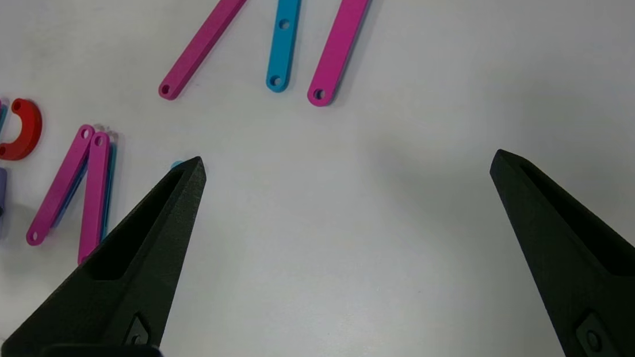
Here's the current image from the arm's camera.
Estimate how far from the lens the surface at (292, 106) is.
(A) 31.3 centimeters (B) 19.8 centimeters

(A) 31.3 centimeters

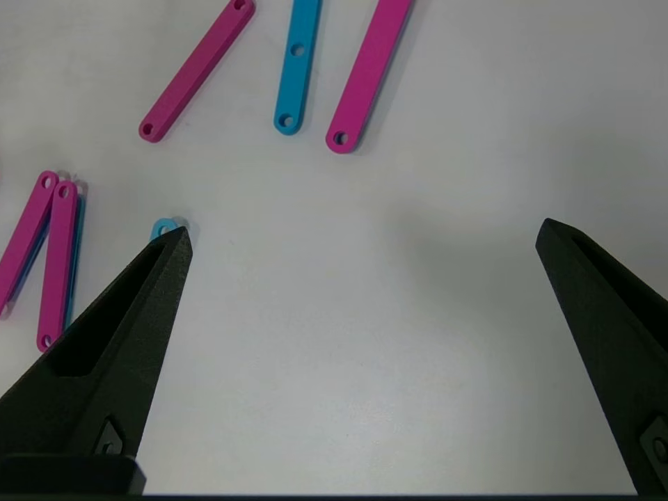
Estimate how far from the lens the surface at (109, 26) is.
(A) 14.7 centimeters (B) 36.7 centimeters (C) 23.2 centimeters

(B) 36.7 centimeters

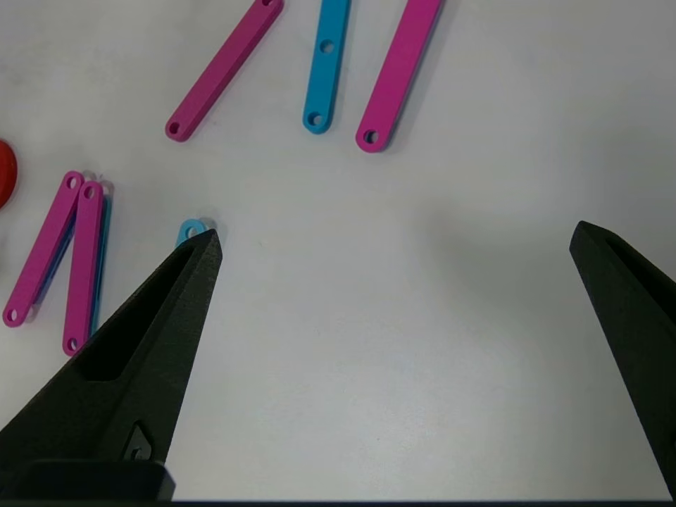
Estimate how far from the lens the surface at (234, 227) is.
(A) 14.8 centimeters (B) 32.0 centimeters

(B) 32.0 centimeters

